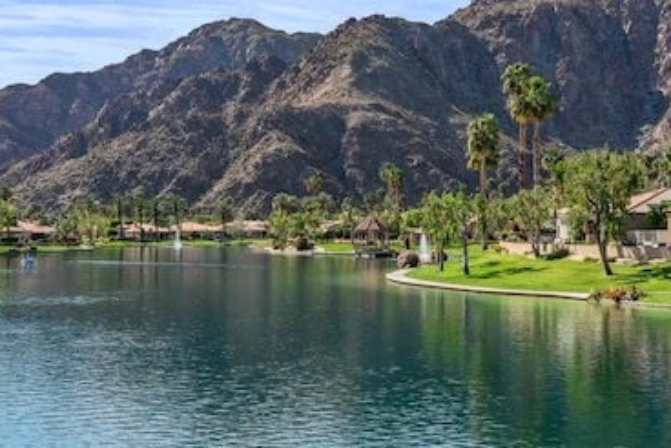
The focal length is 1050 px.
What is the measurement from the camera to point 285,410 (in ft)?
145

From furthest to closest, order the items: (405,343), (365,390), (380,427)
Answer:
(405,343)
(365,390)
(380,427)

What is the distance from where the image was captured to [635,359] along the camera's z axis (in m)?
58.4

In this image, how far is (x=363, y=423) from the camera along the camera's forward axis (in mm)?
41554

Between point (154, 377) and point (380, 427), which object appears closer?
point (380, 427)

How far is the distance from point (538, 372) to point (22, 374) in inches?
1032

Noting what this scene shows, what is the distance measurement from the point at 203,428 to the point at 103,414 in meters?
5.15

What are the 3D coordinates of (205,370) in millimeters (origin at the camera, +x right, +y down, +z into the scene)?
(-6850, 7690, 55617)

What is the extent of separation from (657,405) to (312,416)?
14471 mm

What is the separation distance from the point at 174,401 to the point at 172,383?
208 inches

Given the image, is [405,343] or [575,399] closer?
[575,399]

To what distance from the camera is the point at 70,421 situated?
136ft

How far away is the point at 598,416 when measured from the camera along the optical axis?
140 ft

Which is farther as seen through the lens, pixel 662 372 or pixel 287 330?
pixel 287 330

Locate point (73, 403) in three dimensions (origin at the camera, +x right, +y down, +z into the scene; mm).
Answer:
(-11250, 7711, 45487)

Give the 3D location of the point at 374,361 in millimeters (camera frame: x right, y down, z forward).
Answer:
(2149, 7589, 58789)

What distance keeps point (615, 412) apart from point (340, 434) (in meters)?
11.8

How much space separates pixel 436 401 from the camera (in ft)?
152

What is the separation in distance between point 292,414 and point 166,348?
23.3m

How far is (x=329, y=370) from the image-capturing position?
55377 millimetres

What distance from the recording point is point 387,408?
1754 inches

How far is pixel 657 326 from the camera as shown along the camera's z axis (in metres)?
74.9

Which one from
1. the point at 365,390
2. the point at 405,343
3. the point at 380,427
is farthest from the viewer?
the point at 405,343
